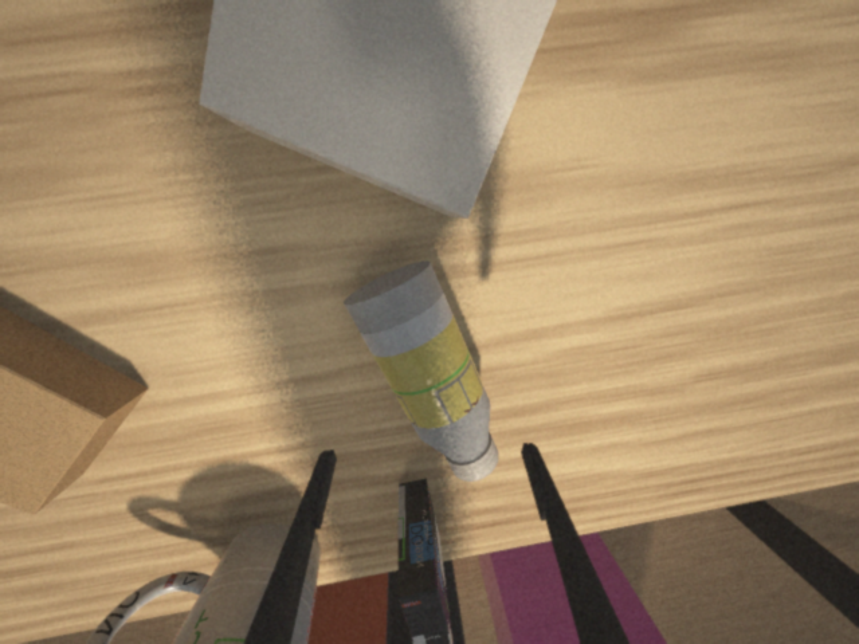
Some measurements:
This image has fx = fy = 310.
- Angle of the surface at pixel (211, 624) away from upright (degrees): 2
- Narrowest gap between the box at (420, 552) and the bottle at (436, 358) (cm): 3.2
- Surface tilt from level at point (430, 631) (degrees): 0
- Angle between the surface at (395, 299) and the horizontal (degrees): 7
